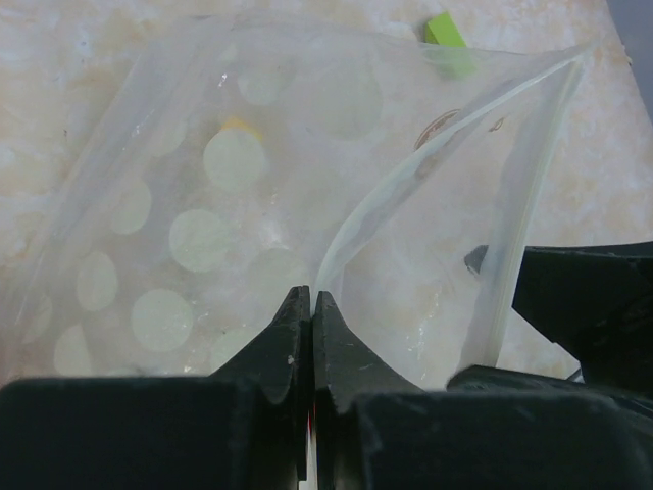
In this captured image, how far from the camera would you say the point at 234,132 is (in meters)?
0.310

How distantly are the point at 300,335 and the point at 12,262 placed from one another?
0.237 meters

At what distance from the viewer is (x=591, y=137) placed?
0.450m

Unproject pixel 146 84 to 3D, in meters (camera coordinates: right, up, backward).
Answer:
(-0.121, 0.108, -0.289)

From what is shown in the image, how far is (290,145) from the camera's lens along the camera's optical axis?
325 millimetres

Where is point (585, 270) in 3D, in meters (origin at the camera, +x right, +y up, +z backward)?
(0.113, -0.011, -0.196)

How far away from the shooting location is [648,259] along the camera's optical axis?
18.6 cm

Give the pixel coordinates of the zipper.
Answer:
(401, 182)

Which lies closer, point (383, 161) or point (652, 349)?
point (652, 349)

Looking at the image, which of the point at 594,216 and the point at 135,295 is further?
the point at 594,216

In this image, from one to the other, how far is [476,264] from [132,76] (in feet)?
0.804

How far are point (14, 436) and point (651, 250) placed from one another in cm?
22.9

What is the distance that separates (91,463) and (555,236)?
18.09 inches

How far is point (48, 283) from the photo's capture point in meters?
0.261

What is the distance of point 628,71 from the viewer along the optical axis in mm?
476

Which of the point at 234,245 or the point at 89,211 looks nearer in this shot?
the point at 89,211

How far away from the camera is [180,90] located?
0.974 feet

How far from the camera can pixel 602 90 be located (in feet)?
1.509

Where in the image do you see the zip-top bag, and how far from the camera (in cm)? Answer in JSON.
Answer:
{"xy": [207, 235], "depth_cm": 29.8}

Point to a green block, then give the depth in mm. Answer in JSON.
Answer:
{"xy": [444, 29], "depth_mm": 366}
